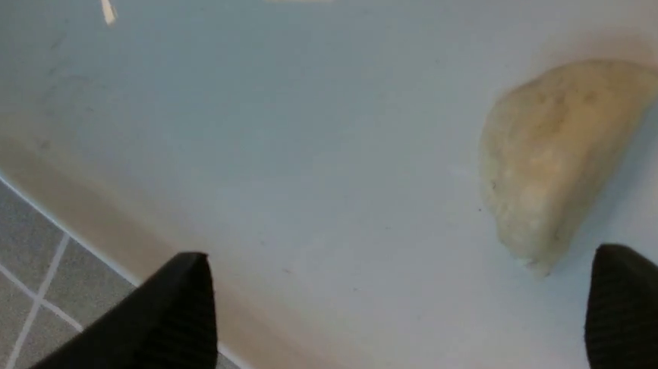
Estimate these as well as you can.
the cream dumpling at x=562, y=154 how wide 4 centimetres
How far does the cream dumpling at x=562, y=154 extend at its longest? 5 centimetres
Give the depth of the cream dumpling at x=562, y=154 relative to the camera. 17 centimetres
